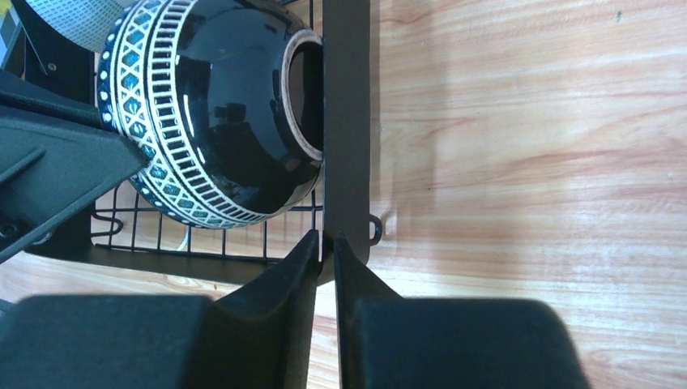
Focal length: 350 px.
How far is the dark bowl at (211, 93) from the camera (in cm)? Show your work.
Actual size ≈ 8.1 cm
Edge pixels: (101, 114), (322, 114)
Apparent size = 322 - 101 = 221 px
Depth = focal length · actual size / apparent size = 350 · 8.1 / 221 = 12.8 cm
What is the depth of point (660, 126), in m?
0.146
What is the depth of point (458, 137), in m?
0.186
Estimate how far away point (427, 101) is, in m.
0.195
